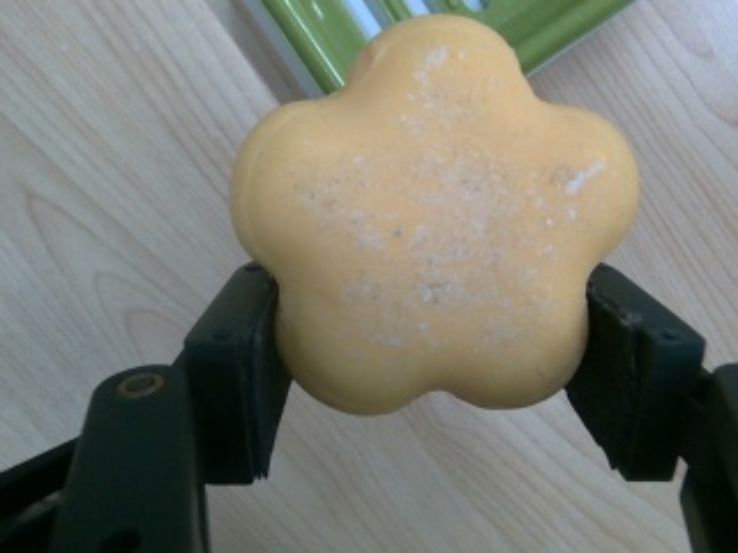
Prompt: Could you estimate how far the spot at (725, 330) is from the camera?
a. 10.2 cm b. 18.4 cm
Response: b

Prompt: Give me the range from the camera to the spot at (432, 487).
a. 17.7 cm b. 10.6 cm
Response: a

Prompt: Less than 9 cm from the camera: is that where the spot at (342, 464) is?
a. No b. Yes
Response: a

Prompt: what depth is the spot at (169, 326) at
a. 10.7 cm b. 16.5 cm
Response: b

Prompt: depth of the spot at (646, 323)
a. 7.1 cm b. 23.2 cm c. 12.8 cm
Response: a

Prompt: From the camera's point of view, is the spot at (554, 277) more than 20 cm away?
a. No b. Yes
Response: a

